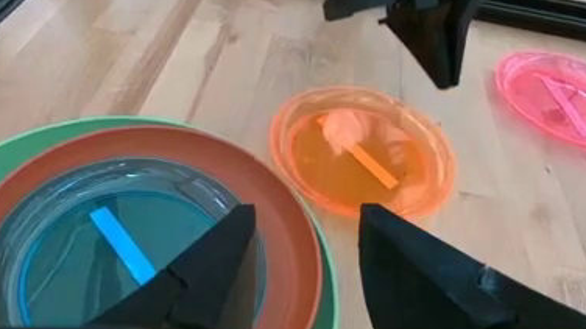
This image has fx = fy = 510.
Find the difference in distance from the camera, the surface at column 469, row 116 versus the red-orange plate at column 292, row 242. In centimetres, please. 19.7 cm.
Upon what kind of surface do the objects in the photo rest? A light wooden surface
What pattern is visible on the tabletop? Wood grain with plank lines
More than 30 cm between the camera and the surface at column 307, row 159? Yes.
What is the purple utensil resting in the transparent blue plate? The utensil there is blue, not purple.
